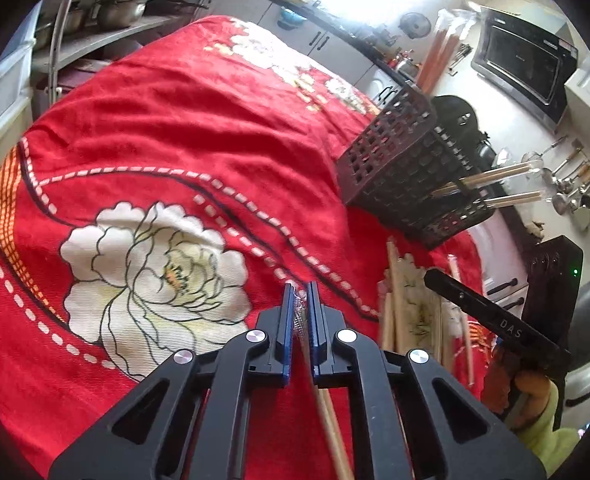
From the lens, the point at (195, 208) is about 123 millimeters away.
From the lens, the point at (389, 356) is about 72 millimeters away.
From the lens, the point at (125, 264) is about 86 millimeters away.
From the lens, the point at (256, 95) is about 220 millimeters away.
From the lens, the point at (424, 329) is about 189 millimeters away.
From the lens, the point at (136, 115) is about 125 millimeters away.
